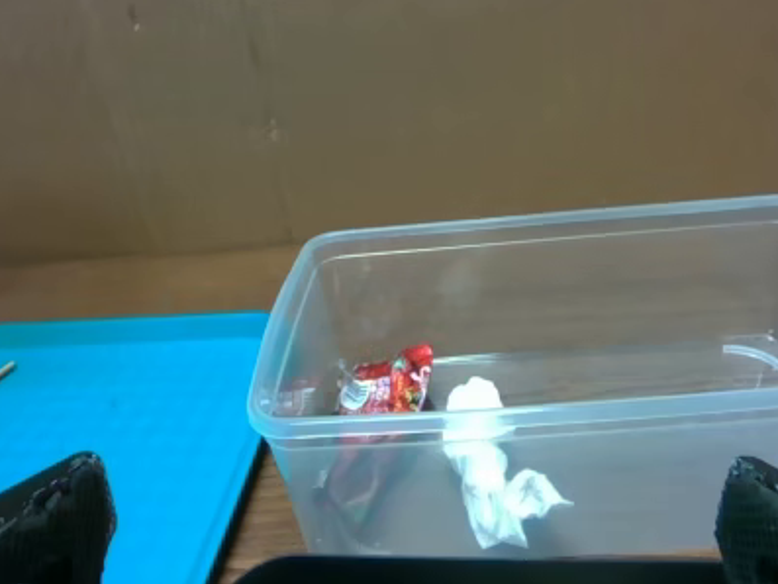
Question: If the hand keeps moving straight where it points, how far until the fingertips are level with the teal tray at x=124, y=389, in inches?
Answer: Approximately 11.6 in.

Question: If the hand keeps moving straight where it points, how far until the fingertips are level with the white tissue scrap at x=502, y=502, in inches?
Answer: Approximately 5.4 in.

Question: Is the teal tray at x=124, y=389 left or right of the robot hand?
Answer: I'm going with left.

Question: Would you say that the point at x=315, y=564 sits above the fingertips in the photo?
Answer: No.

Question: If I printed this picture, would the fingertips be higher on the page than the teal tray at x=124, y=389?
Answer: No.

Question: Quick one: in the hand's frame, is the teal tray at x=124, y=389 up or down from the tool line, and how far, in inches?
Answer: For the arm to point straight at the teal tray at x=124, y=389, its up/down shift in the end effector's frame is 7.8 in down.

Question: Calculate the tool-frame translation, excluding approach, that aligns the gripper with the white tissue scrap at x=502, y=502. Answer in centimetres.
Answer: Move the gripper 3.9 cm right and 14.4 cm down.

